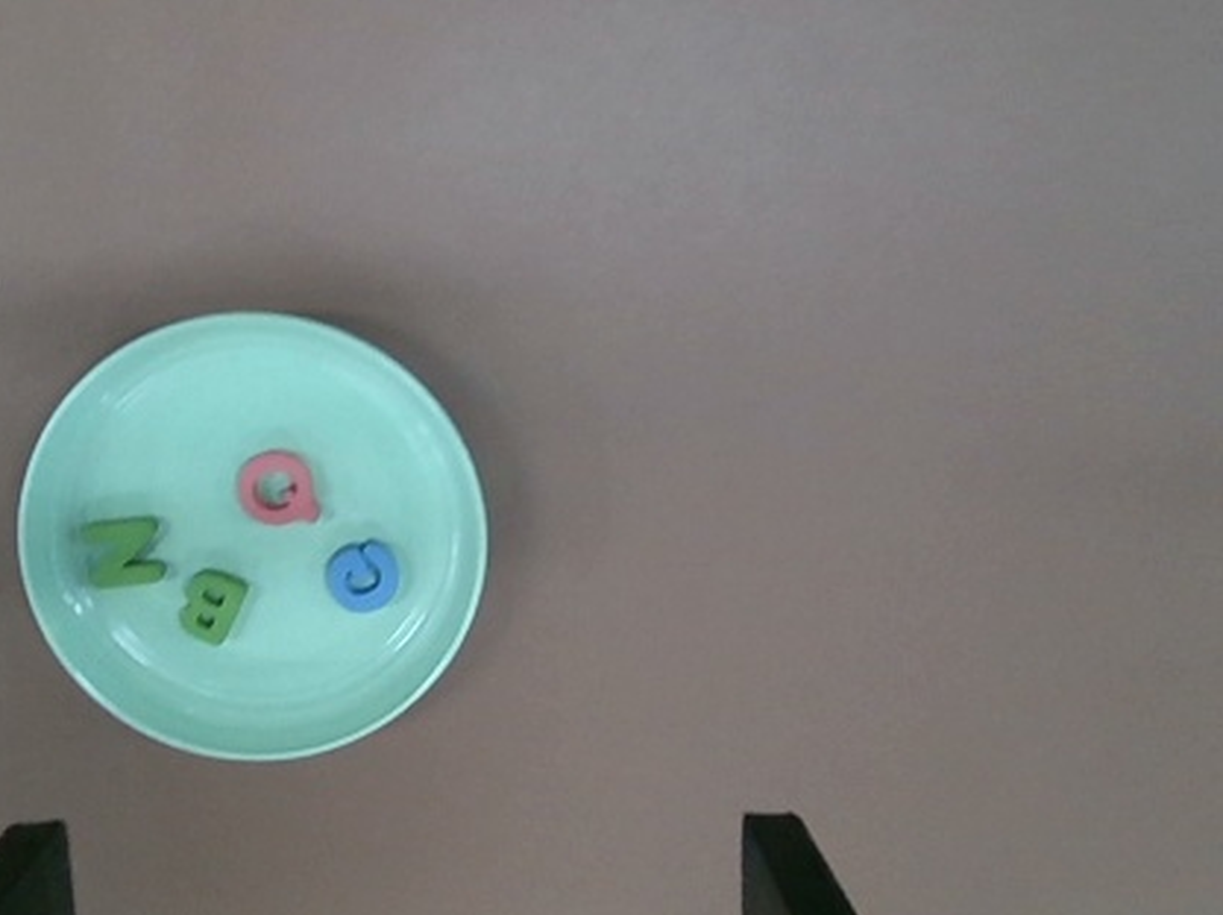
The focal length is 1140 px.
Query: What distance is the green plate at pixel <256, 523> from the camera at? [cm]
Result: approximately 50.4 cm
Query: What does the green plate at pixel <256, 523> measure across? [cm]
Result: approximately 19.8 cm
